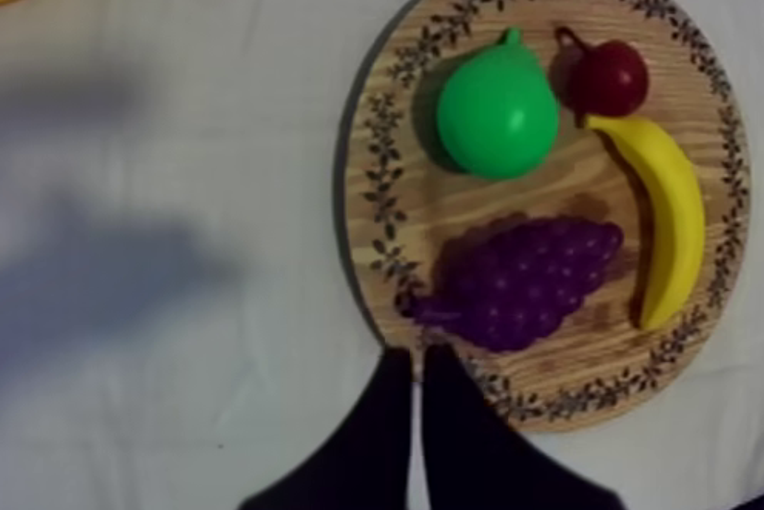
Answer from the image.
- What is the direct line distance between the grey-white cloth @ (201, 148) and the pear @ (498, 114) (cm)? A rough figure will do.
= 17
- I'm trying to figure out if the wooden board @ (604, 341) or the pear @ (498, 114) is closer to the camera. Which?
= pear
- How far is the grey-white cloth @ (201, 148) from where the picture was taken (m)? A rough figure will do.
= 0.32
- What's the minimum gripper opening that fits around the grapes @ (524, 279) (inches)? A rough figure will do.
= 3
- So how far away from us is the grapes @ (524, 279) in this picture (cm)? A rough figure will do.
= 33
